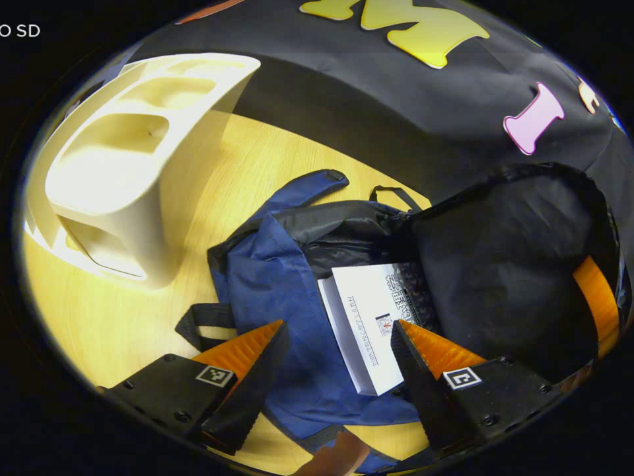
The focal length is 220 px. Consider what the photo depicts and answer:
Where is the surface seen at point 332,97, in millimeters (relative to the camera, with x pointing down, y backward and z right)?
(-302, -311, 17)

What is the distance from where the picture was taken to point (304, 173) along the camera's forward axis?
1.197 feet

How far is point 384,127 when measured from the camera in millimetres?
367

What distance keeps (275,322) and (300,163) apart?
13.02 inches

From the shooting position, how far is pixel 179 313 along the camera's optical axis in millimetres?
172

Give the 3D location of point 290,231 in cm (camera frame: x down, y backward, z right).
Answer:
(-0.8, -21.9, -2.8)

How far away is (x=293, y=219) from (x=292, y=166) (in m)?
0.183

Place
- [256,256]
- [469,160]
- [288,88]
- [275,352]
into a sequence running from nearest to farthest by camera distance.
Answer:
1. [275,352]
2. [256,256]
3. [288,88]
4. [469,160]

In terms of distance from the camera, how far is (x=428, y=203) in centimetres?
55.2

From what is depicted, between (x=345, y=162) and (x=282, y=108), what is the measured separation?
0.199m

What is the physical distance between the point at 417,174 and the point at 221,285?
52.4 cm

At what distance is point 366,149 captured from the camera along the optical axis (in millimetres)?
424

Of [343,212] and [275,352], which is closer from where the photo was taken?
[275,352]

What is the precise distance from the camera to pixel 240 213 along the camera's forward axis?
262 mm

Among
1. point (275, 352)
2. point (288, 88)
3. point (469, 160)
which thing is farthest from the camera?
point (469, 160)

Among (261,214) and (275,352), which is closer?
(275,352)

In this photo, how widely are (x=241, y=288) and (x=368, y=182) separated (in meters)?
0.371

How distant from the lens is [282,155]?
1.197 ft

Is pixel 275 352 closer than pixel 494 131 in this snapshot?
Yes

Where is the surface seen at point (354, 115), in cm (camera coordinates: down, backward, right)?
(-27.9, -34.6, 6.5)

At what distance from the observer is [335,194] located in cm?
37.2

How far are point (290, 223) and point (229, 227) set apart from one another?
8.4 centimetres

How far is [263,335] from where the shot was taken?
0.112m
